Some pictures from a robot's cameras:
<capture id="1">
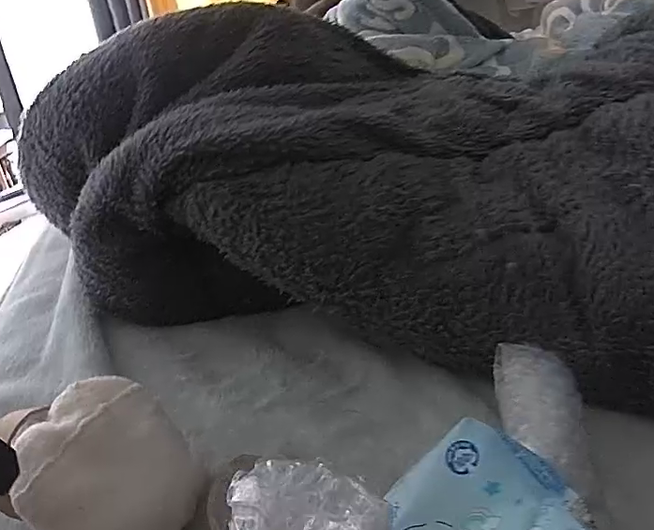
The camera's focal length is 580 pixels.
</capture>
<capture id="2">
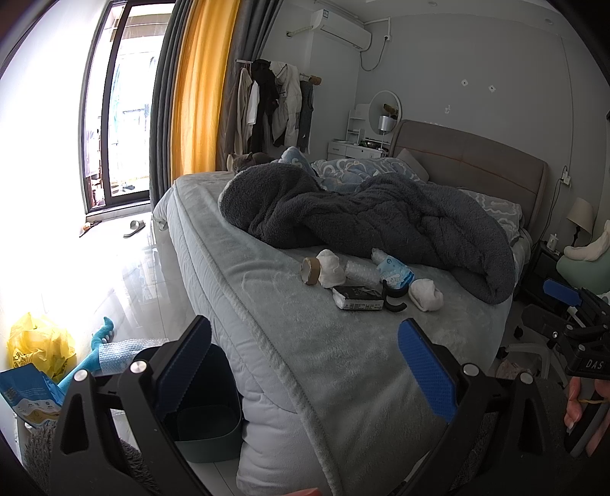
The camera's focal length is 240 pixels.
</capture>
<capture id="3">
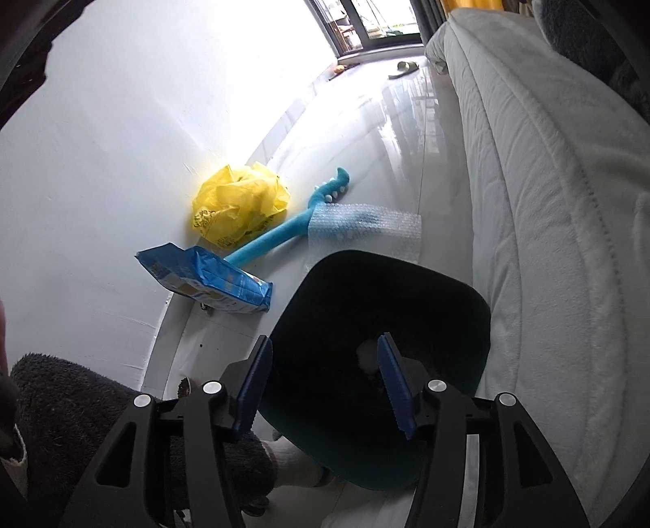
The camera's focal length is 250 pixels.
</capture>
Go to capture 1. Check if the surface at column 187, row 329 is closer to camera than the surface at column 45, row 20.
yes
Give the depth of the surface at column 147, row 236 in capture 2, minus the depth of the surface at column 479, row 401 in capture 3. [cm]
132.9 centimetres
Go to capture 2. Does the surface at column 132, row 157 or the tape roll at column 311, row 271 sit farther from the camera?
the surface at column 132, row 157
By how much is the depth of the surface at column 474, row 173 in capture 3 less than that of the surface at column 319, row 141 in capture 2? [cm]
225.2 centimetres
